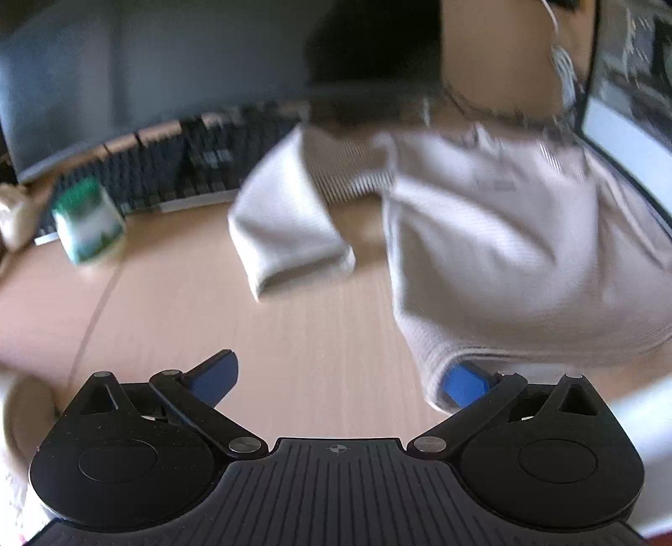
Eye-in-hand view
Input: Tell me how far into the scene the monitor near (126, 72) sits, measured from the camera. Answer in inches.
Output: The monitor near (126, 72) lies at roughly 10.4 in from the camera.
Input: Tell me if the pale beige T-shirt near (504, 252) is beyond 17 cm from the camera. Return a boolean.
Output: true
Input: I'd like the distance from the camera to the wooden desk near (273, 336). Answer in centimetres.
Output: Along the camera's viewing axis, the wooden desk near (273, 336) is 22.5 cm out.
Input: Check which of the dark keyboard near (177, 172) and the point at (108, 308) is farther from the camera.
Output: Between the dark keyboard near (177, 172) and the point at (108, 308), the one lying at greater depth is the dark keyboard near (177, 172).
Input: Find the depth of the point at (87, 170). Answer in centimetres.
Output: From where the picture was taken, the point at (87, 170) is about 34.4 cm away.
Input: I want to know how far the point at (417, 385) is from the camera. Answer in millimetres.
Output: In camera coordinates, the point at (417, 385) has a depth of 194 mm.
